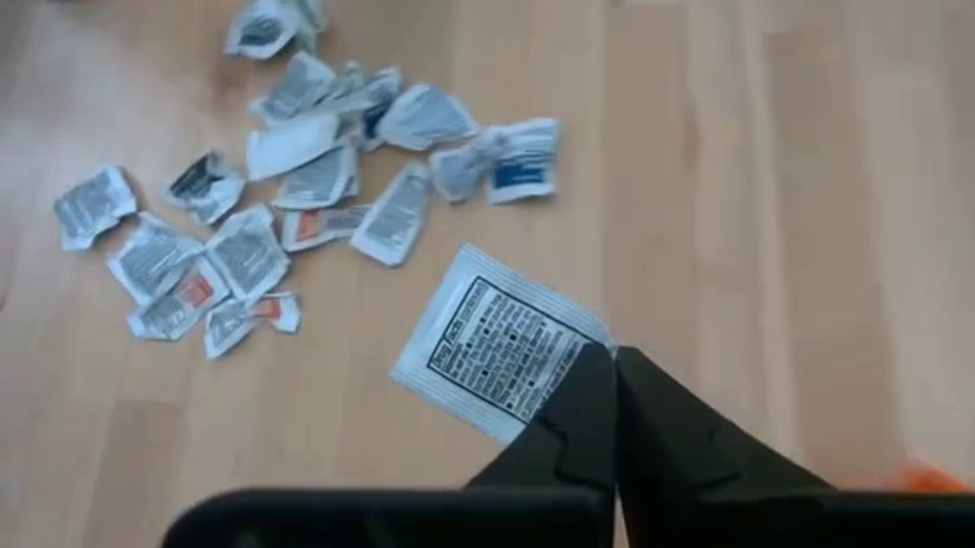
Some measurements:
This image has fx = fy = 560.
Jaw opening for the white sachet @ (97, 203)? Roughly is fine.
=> About 5 cm.
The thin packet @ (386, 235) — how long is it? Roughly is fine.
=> About 6 cm.
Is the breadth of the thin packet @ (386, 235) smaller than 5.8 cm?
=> Yep.
